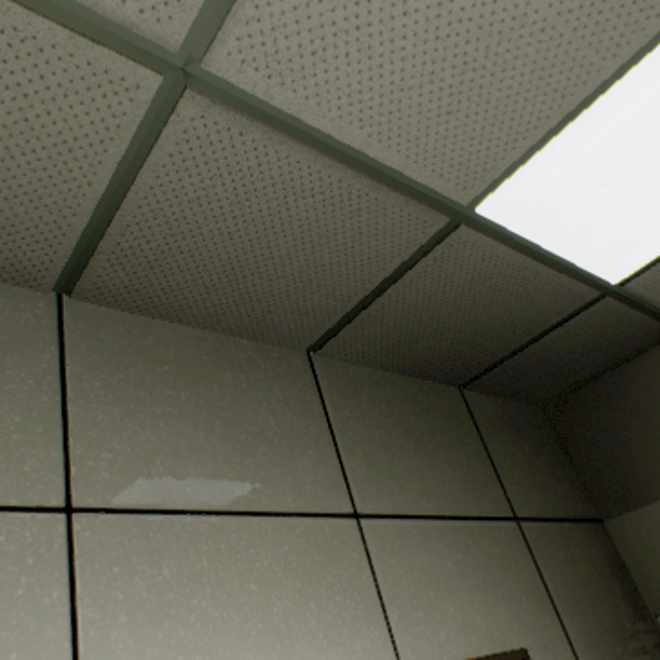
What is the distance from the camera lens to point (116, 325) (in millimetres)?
1785

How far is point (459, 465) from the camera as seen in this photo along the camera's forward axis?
260cm

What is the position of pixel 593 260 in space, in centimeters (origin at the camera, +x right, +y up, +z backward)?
(97, 25, -235)

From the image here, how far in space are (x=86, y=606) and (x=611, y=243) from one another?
2118 mm

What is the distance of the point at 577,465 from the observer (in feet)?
10.9

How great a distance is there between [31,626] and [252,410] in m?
0.97

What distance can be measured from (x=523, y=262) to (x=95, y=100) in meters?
1.57

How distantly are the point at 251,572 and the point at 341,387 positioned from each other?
95cm

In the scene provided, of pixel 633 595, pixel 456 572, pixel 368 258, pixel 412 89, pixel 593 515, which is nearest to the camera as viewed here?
pixel 412 89

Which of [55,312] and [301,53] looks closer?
[301,53]

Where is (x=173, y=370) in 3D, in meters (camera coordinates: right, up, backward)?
(-0.52, -0.14, -1.83)

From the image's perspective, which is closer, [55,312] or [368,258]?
[55,312]

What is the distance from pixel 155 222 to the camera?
158 cm

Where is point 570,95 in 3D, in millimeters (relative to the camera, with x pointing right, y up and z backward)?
(610, 601, -1660)

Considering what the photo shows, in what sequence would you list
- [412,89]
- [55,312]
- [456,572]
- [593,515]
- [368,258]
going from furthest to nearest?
[593,515]
[456,572]
[368,258]
[55,312]
[412,89]

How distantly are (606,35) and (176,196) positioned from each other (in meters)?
1.11

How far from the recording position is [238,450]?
181 cm

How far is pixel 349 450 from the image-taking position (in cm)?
217

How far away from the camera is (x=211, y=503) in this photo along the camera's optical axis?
1625 mm

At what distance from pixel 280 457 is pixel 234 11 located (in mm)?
1278

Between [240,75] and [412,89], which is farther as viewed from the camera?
[412,89]

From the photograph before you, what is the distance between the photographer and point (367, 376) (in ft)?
8.31

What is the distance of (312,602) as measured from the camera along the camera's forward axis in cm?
165
